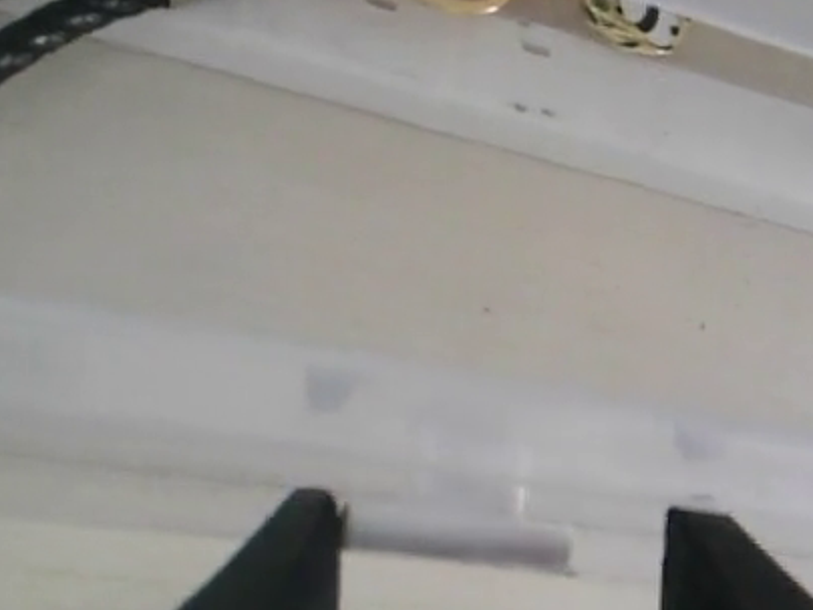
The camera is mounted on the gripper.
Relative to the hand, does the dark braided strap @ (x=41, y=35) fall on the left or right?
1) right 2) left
2

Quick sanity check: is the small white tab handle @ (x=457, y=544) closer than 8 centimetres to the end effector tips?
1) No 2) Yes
2

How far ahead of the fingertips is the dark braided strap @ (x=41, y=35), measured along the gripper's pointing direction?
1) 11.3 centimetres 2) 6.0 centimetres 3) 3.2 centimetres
2

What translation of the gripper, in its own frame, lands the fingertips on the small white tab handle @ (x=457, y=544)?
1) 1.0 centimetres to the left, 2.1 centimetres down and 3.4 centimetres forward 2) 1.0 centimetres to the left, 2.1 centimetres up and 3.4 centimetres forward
1

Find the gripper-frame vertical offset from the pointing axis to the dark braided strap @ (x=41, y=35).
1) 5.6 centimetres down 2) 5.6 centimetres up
2

